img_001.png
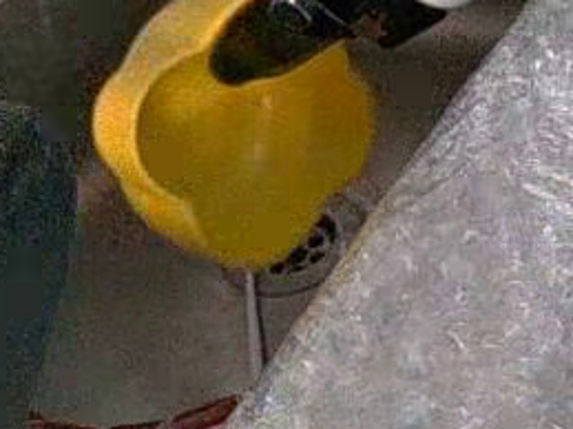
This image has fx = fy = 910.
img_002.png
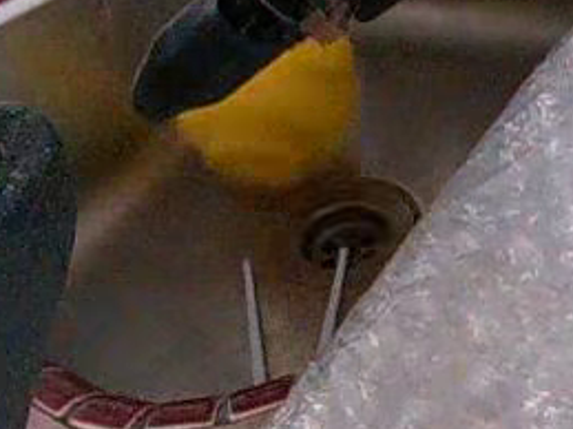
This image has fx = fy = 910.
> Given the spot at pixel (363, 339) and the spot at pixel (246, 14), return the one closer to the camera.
spot at pixel (363, 339)
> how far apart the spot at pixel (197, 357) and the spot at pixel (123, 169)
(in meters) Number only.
0.134
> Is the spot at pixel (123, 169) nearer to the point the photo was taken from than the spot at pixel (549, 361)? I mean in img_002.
nope
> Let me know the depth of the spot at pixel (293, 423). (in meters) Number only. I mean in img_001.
0.159
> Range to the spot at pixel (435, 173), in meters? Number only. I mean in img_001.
0.193
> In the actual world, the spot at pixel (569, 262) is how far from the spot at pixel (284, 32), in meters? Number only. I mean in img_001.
0.156
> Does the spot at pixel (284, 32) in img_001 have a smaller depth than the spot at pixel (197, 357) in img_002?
yep
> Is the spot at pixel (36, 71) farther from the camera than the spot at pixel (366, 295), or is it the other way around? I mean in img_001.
spot at pixel (36, 71)
